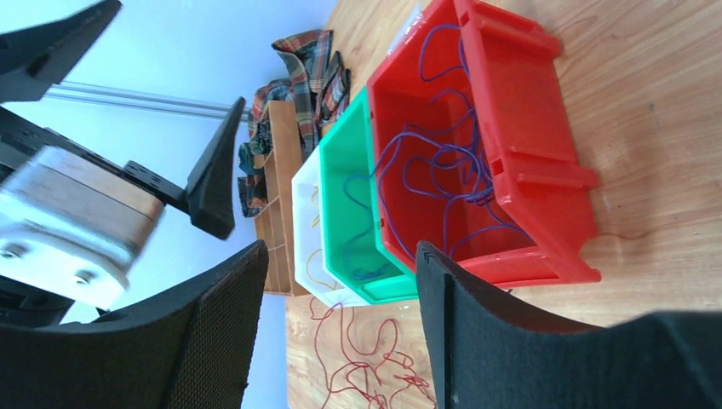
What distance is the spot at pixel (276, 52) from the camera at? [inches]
28.7 in
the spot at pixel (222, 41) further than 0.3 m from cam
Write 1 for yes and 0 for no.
1
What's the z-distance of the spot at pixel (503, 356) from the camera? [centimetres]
6.1 cm
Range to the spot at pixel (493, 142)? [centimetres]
17.8 cm
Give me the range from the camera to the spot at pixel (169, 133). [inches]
34.1 in
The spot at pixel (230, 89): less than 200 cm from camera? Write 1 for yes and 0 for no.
1
